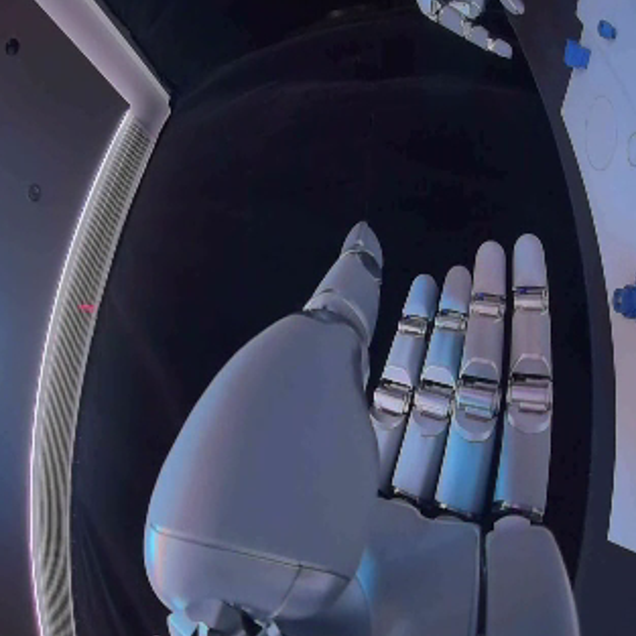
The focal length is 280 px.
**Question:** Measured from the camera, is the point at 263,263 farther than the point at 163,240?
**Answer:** no

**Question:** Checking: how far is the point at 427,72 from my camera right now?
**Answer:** around 64.8 centimeters

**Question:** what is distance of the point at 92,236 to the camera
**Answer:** around 101.7 centimeters

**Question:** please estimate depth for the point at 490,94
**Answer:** around 55.0 centimeters

